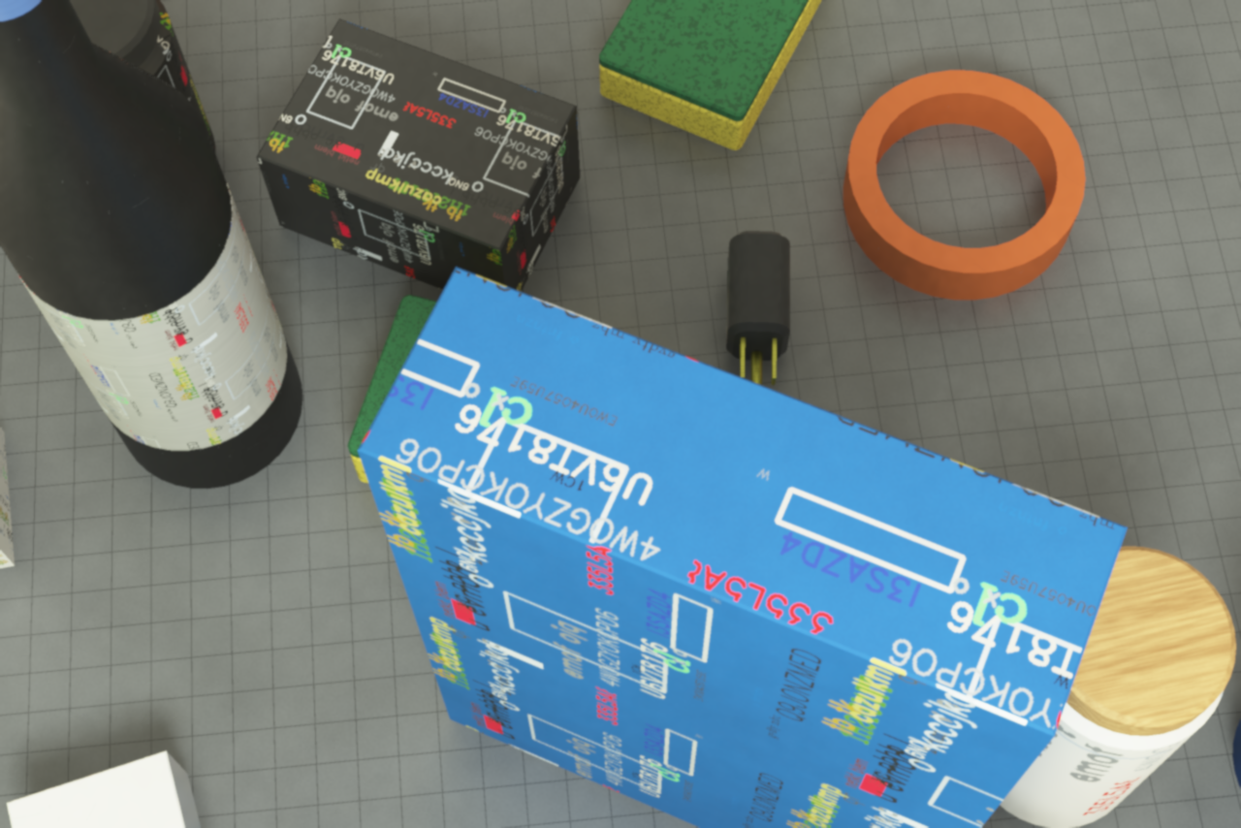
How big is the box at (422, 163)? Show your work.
Actual span ≈ 12.1 cm
Edges: (284, 109), (558, 217)
Span in the image = √((558 − 284)² + (217 − 109)²) = 295 px
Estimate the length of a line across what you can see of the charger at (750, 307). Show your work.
Actual span ≈ 2.5 cm
Edges: (727, 307), (789, 307)
Span in the image = 789 − 727 = 62 px
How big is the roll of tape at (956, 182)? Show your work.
Actual span ≈ 9.8 cm
Edges: (850, 147), (1074, 222)
Span in the image = √((1074 − 850)² + (222 − 147)²) = 236 px
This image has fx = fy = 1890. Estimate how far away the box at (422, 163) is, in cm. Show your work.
Distance from the camera = focal length × actual span / span in the image = 1890 × 12.1 / 295 = 77.5 cm
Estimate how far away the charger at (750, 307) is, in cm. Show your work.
Distance from the camera = focal length × actual span / span in the image = 1890 × 2.5 / 62 = 76.2 cm
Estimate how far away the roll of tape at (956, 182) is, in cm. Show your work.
Distance from the camera = focal length × actual span / span in the image = 1890 × 9.8 / 236 = 78.5 cm
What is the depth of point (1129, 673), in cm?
58.1
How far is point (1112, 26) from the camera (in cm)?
85.2
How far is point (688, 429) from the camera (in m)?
0.48
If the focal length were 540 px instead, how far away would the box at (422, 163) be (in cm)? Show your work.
Distance from the camera = focal length × actual span / span in the image = 540 × 12.1 / 295 = 22.1 cm
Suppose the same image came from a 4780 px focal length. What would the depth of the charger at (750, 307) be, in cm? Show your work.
Distance from the camera = focal length × actual span / span in the image = 4780 × 2.5 / 62 = 192.7 cm
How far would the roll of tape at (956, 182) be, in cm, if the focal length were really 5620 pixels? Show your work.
Distance from the camera = focal length × actual span / span in the image = 5620 × 9.8 / 236 = 233.4 cm
